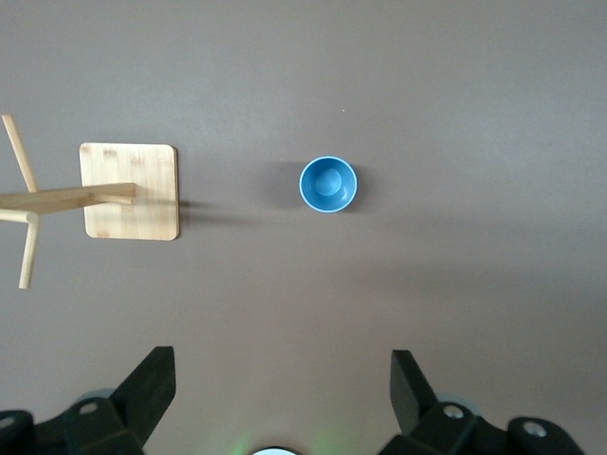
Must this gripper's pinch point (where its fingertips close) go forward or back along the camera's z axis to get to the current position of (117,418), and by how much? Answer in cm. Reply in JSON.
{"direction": "back", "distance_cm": 6.4}

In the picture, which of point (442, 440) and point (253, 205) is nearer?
point (442, 440)

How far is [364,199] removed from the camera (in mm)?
615

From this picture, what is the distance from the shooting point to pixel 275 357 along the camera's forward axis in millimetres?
671

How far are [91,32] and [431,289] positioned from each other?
701 millimetres

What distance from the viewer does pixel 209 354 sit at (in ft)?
2.212

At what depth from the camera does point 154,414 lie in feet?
0.435

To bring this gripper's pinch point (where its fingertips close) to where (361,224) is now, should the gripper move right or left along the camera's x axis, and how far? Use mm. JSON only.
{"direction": "right", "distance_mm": 104}

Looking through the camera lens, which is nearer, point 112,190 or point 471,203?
point 112,190

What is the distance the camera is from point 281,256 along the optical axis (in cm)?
63.7

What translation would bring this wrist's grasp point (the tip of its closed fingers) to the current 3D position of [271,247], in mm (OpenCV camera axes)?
(-49, -34, 470)

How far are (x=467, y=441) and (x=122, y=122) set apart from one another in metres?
0.658

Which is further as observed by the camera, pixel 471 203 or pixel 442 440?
pixel 471 203

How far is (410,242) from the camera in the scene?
626mm

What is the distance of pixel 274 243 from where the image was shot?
2.077 ft

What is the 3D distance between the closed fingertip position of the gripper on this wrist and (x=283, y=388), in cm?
56.7

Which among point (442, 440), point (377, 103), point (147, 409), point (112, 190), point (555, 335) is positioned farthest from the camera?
point (555, 335)

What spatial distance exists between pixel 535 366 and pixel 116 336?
767 millimetres

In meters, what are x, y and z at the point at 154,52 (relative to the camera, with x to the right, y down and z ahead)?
(-0.243, -0.286, 0.582)

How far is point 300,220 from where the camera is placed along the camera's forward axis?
0.625 metres

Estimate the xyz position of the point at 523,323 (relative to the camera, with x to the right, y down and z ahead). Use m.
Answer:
(0.384, 0.163, 0.646)

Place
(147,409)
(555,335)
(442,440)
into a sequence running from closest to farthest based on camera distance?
(442,440) → (147,409) → (555,335)

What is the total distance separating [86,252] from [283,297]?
35.7cm

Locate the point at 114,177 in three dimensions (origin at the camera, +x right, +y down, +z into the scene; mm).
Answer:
(-321, -90, 611)

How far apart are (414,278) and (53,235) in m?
0.638

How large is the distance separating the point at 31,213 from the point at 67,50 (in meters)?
0.394

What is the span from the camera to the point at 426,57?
57.2cm
